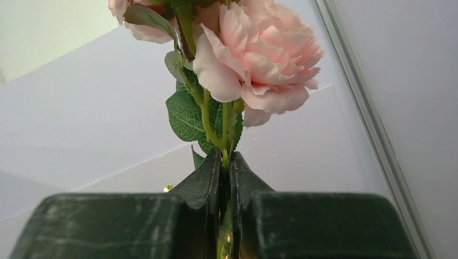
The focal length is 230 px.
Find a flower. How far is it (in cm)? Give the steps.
Position in the image: (260, 53)
Edges: (219, 19), (303, 104)
Span in the image = √((303 − 219)² + (104 − 19)²) = 120 px
Physical span ≈ 5.2 cm
Distance from the camera = focal length × physical span ÷ span in the image = 230 × 5.2 ÷ 120 = 10.0 cm
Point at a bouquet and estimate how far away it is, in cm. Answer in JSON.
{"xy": [243, 56], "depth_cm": 9.3}
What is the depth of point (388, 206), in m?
0.034
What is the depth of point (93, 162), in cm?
63.6
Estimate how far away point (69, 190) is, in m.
0.644
